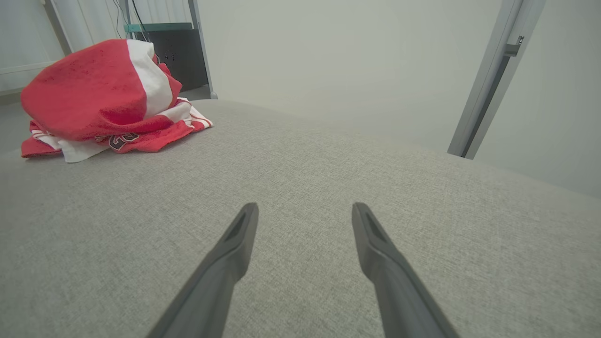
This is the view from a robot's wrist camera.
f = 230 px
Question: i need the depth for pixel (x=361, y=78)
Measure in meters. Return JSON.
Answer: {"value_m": 0.619}

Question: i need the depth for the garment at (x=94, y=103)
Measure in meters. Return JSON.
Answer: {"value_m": 0.252}

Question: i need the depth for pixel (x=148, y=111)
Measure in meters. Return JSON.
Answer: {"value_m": 0.270}

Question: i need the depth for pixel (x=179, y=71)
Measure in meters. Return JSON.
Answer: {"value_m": 1.878}

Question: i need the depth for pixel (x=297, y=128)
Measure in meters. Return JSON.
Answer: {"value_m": 0.353}

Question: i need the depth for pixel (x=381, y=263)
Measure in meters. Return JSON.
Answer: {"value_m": 0.076}

